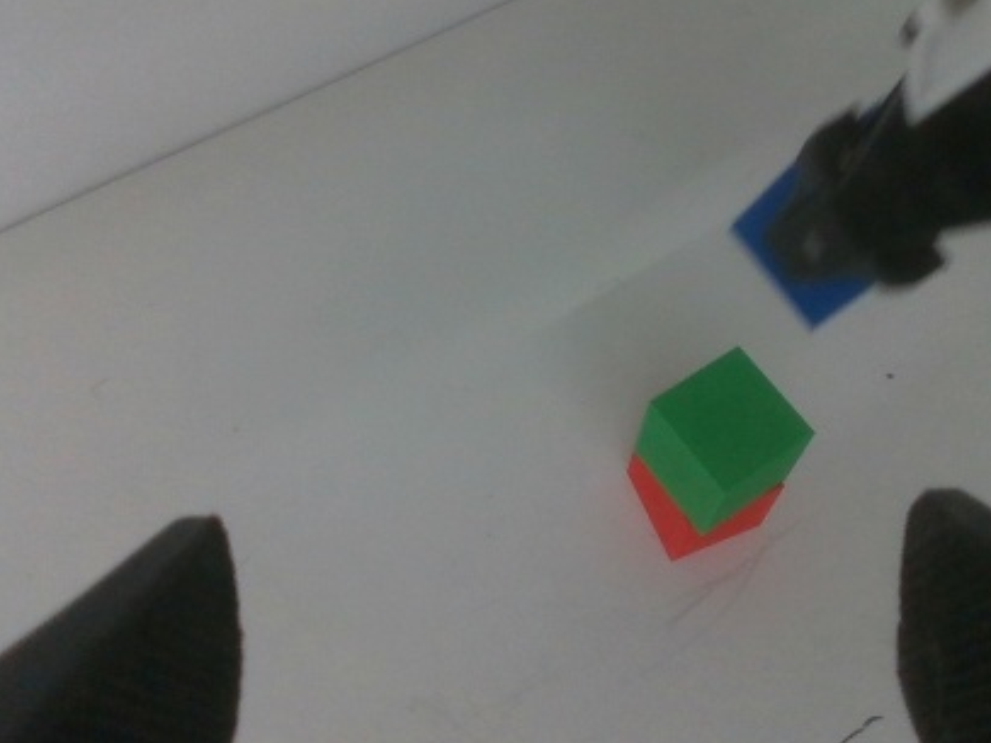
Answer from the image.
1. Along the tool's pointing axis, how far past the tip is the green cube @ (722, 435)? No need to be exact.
Looks like 30 centimeters.
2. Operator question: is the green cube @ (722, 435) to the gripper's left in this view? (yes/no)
no
